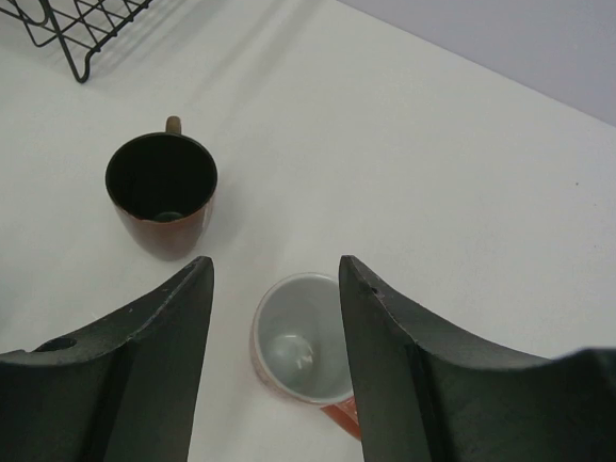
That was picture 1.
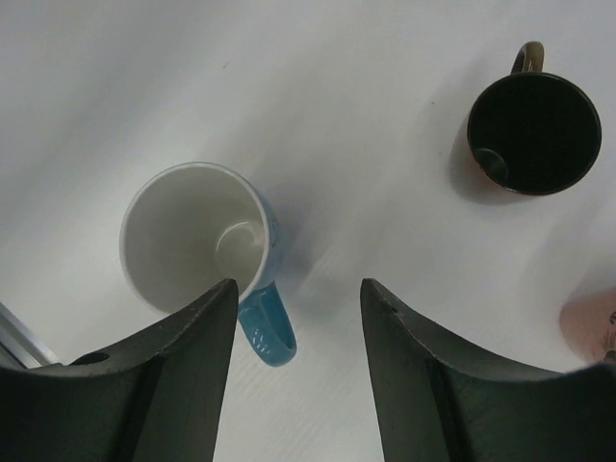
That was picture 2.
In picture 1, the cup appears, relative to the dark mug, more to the right.
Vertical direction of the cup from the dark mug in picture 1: down
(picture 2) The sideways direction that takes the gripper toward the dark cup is right.
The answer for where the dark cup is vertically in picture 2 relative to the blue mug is up.
